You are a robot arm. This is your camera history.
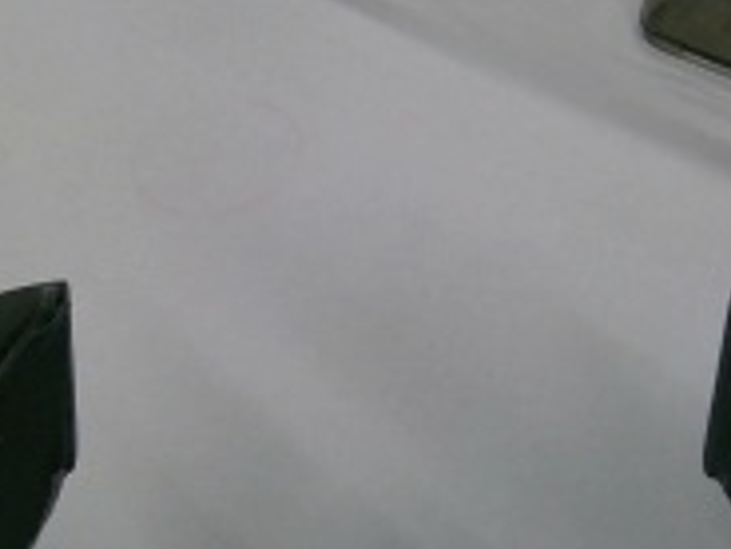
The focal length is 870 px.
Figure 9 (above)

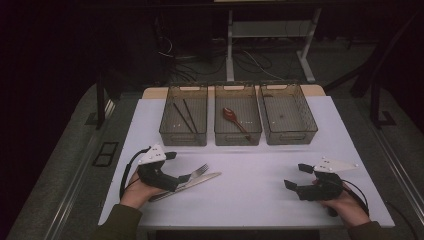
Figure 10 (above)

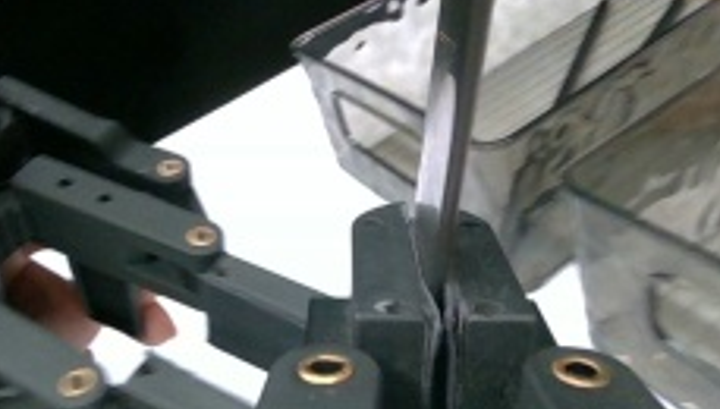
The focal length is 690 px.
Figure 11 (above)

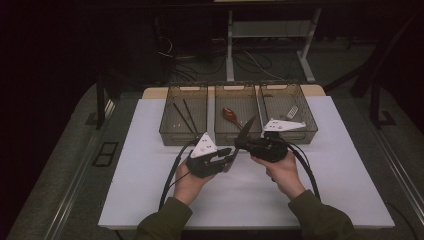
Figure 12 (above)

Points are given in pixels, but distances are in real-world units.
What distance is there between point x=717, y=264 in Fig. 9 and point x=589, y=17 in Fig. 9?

About 0.082 meters.

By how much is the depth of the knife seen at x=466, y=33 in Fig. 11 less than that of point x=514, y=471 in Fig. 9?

0.066 meters.

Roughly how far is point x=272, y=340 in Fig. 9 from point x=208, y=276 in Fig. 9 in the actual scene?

About 0.021 meters.

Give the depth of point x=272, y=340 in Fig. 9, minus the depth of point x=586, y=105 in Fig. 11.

-0.081 meters.

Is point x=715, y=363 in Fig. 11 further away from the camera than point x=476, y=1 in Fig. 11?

Yep.

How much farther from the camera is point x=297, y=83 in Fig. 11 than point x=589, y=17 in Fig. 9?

0.266 meters.

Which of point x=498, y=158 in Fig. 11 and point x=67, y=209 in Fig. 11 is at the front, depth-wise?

Point x=67, y=209 in Fig. 11.

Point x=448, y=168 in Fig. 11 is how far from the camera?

About 0.084 meters.

